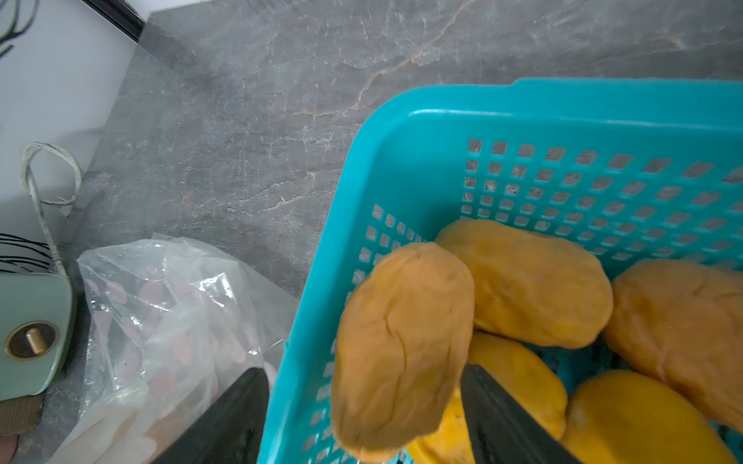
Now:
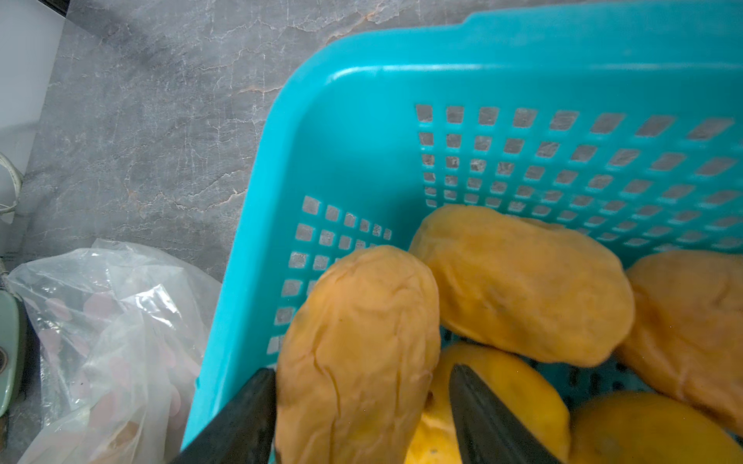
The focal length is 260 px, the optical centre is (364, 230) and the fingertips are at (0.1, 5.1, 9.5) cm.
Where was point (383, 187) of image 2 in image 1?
[428, 202]
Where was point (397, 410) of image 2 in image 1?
[445, 375]
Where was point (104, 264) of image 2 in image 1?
[163, 255]
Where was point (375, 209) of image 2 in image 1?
[417, 219]
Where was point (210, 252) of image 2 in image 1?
[256, 251]
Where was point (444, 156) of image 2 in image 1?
[484, 180]
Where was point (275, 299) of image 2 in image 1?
[347, 285]
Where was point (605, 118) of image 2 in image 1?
[618, 158]
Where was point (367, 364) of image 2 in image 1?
[428, 333]
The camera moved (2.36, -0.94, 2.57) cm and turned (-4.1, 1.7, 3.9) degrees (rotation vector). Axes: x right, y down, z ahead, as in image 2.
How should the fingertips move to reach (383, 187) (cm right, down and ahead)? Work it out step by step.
Match in image 1: (428, 202)
Lens distortion: small
With the camera's turn undone = (428, 202) rotated by (4.1, -1.7, -3.9) degrees = (418, 179)
Disparity in x = 418 - 383 = 35 px
Pixels from centre = 418 - 364 = 54 px
Depth = (focal length * move right - pixels from centre * move ahead) / disparity = (260 * 2.36 - 54 * 2.57) / 35 = (613.6 - 138.78) / 35 = 474.82 / 35 = 13.6 cm
Right of the camera = (x - centre x) * depth / focal length = (383 - 364) * 13.6 / 260 = 1.0 cm
Down from the camera = (y - centre y) * depth / focal length = (187 - 230) * 13.6 / 260 = -2.2 cm
Offset = (right, down, depth) - fingertips = (1.0, -2.2, 13.6) - (0.1, 5.1, 9.5) = (0.9, -7.3, 4.1) cm
Is that point where the fingertips would close? no
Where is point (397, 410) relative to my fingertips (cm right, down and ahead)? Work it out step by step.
Match in image 1: (445, 375)
Lens distortion: small
With the camera's turn undone = (445, 375) rotated by (4.1, -1.7, -3.9) degrees = (443, 345)
Disparity in y = 345 - 410 = -65 px
Pixels from centre = 345 - 230 = 115 px
Depth = (focal length * move down - pixels from centre * move ahead) / disparity = (260 * (-0.94) - 115 * 2.57) / (-65) = (-244.4 - 295.55) / (-65) = -539.95 / (-65) = 8.3 cm
Right of the camera ~ 1.1 cm
Down from the camera ~ 5.4 cm
Offset = (right, down, depth) - fingertips = (1.1, 5.4, 8.3) - (0.1, 5.1, 9.5) = (1.0, 0.3, -1.2) cm
Is that point where the fingertips would close? yes
